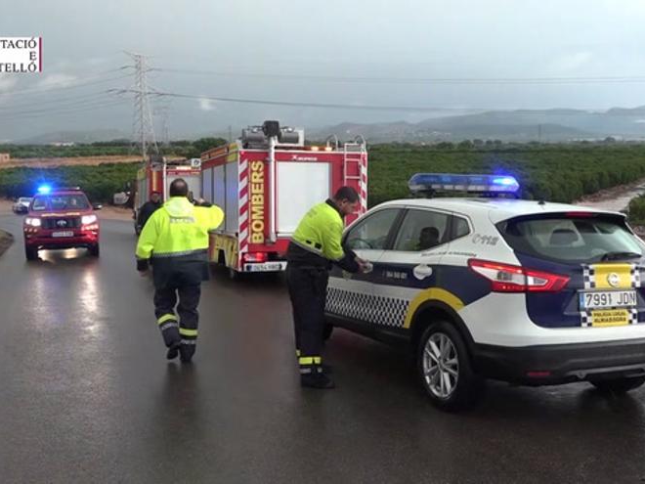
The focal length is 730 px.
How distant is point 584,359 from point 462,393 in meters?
0.88

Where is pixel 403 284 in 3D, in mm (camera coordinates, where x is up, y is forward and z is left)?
(-345, 5977, -660)

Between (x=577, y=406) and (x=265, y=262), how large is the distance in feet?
25.3

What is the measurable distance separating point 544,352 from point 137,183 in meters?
25.3

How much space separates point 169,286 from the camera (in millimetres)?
7227

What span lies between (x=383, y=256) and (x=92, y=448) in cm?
289

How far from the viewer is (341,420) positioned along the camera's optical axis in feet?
17.4

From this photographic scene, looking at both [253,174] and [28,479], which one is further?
[253,174]

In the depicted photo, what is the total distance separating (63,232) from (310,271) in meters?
12.8

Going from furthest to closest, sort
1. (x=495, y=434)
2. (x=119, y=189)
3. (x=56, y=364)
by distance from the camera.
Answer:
1. (x=119, y=189)
2. (x=56, y=364)
3. (x=495, y=434)

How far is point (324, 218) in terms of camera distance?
6206mm

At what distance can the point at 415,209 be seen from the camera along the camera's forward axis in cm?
629

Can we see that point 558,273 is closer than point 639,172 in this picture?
Yes

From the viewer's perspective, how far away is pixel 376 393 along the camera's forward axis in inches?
237

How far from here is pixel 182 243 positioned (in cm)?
718

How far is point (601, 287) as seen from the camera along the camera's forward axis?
507 centimetres

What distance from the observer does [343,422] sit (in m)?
5.26

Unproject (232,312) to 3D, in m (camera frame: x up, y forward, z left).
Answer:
(-0.97, 10.01, 1.25)

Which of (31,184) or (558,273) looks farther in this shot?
(31,184)

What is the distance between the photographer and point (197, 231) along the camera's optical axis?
734 centimetres

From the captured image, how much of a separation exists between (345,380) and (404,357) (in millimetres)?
1099

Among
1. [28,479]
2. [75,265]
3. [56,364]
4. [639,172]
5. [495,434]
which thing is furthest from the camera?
[639,172]

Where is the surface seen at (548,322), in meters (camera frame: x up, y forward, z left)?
(-0.54, 4.96, -1.53)
